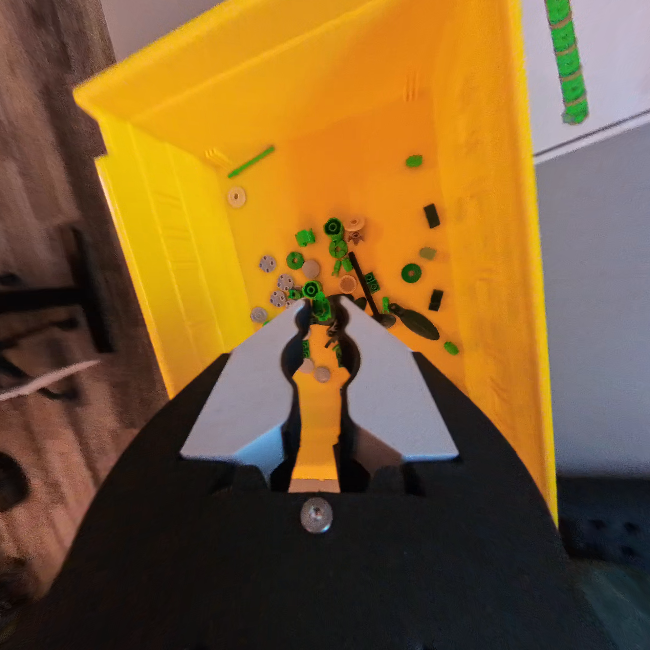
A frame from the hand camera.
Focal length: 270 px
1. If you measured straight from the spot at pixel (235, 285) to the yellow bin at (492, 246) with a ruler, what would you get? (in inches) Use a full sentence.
The distance separating the spot at pixel (235, 285) and the yellow bin at (492, 246) is roughly 8.0 inches.
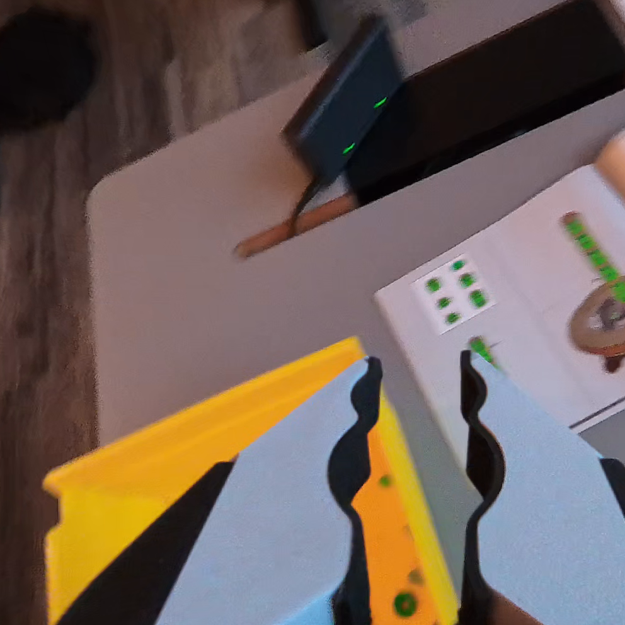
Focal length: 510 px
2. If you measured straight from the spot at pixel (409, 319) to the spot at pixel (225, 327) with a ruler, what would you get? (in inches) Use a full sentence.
The distance separating the spot at pixel (409, 319) and the spot at pixel (225, 327) is roughly 6.6 inches.
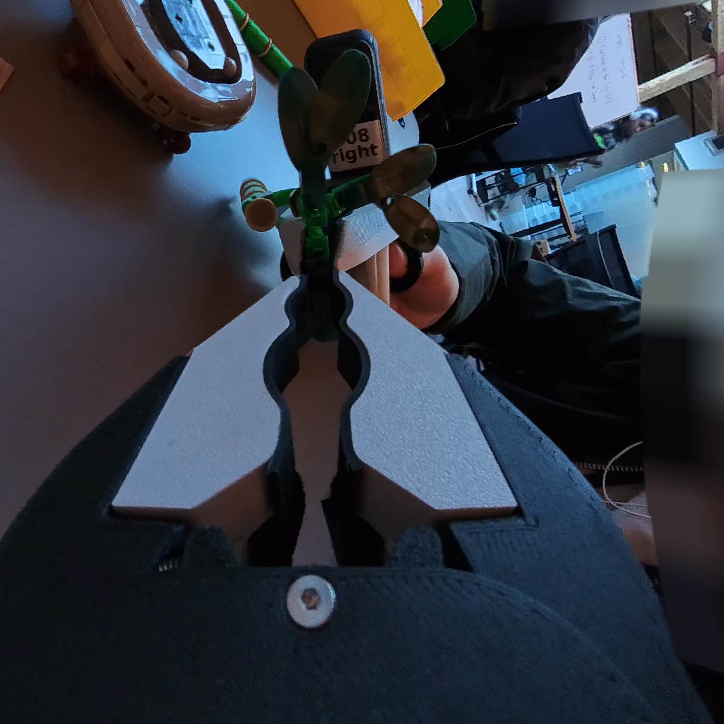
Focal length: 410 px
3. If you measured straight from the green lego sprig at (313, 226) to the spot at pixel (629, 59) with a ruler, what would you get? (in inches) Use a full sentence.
The distance separating the green lego sprig at (313, 226) and the spot at pixel (629, 59) is roughly 171.6 inches.
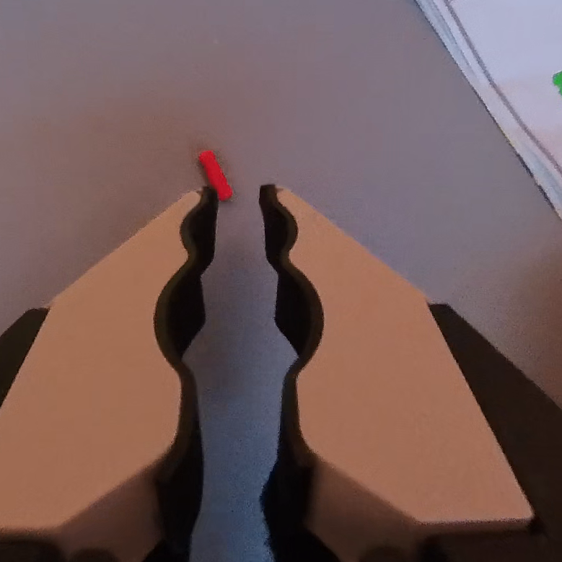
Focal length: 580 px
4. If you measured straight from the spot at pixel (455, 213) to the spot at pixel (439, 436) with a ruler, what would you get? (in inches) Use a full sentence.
The distance separating the spot at pixel (455, 213) and the spot at pixel (439, 436) is roughly 5.0 inches.
